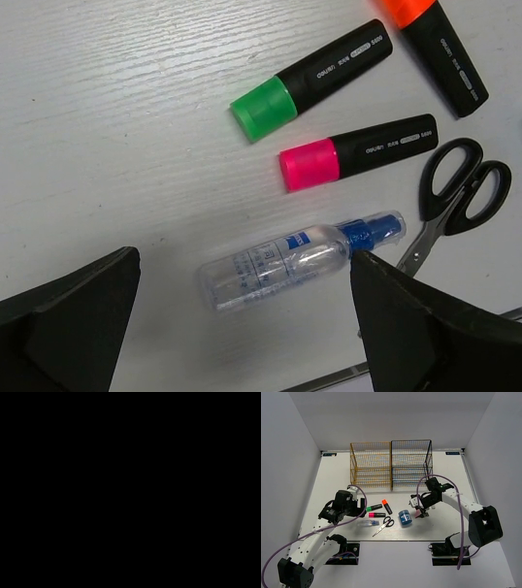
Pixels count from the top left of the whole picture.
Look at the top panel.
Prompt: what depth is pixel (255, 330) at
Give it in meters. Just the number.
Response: 0.259

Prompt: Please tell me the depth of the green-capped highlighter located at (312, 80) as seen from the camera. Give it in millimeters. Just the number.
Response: 225

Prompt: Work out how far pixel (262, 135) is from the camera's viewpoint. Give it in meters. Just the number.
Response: 0.230

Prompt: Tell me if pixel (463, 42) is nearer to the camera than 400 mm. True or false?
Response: true

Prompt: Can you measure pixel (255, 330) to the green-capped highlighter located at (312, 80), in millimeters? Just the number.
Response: 167

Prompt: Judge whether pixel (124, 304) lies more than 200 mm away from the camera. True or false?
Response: false

